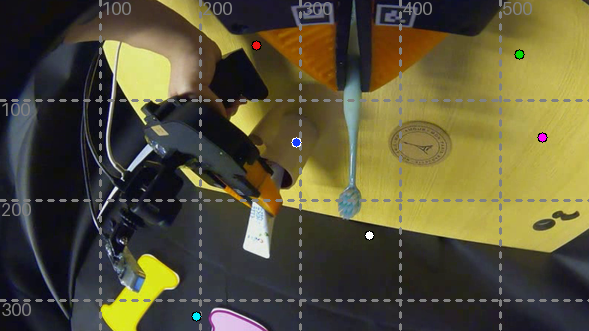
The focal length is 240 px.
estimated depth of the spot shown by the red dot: 10.9 inches
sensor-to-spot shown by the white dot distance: 19.6 inches
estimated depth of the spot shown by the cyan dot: 15.4 inches
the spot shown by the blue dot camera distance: 12.8 inches
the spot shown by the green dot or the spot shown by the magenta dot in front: the spot shown by the green dot
